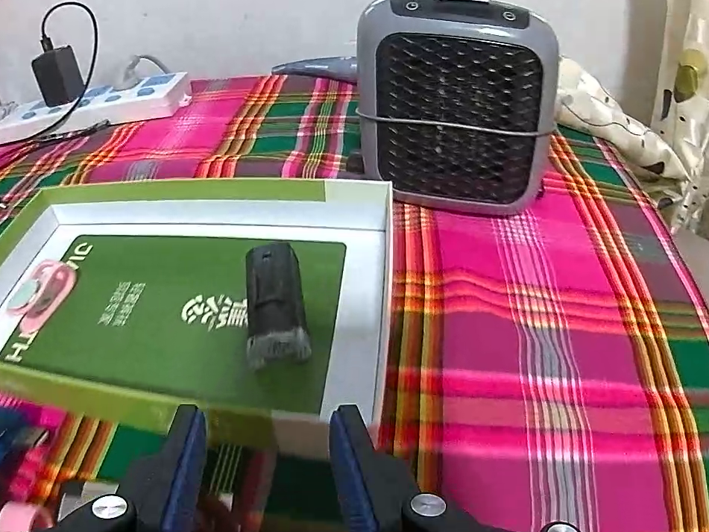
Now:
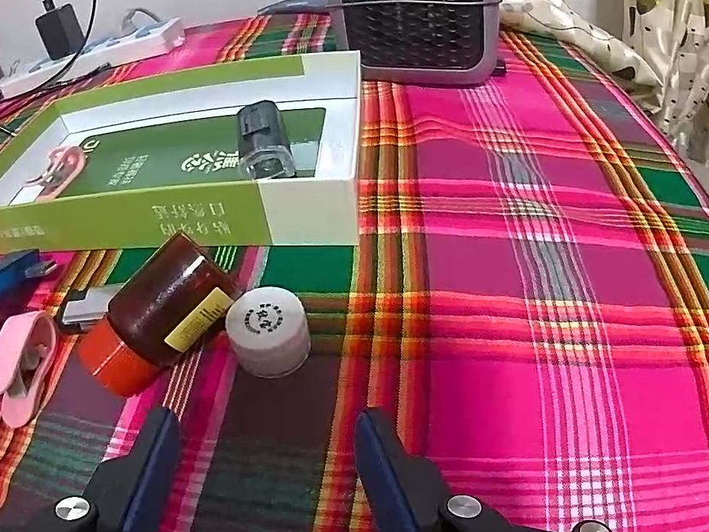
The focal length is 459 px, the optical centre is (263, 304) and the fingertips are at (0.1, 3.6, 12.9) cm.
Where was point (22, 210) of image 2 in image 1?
[3, 369]
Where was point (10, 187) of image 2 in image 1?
out of view
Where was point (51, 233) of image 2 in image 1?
[36, 394]
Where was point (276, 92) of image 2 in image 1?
[293, 216]
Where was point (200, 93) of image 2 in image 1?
[206, 206]
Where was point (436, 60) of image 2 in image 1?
[474, 192]
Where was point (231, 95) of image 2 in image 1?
[241, 211]
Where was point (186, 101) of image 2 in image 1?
[190, 212]
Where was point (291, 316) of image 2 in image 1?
out of view
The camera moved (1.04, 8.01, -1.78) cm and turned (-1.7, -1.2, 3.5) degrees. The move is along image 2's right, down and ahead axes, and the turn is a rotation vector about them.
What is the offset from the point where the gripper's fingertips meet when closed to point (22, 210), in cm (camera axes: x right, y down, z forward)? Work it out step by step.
Match in image 1: (3, 369)
Lens distortion: too large to triangulate
Estimated depth ≈ 20.9 cm
Right of the camera ≈ -12.4 cm
Down from the camera ≈ -4.8 cm
From the fingertips = (right, down, depth) − fingertips = (-12.4, -4.8, 20.9) − (0.1, 3.6, 12.9) = (-12.5, -8.4, 8.0) cm
Between the fingers? no
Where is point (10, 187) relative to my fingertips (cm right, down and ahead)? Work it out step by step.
Match in image 1: out of view, so can't triangulate
Estimated depth ≈ 28.2 cm
Right of the camera ≈ -17.9 cm
Down from the camera ≈ -8.2 cm
From the fingertips = (right, down, depth) − fingertips = (-17.9, -8.2, 28.2) − (0.1, 3.6, 12.9) = (-18.0, -11.8, 15.3) cm
Between the fingers? no
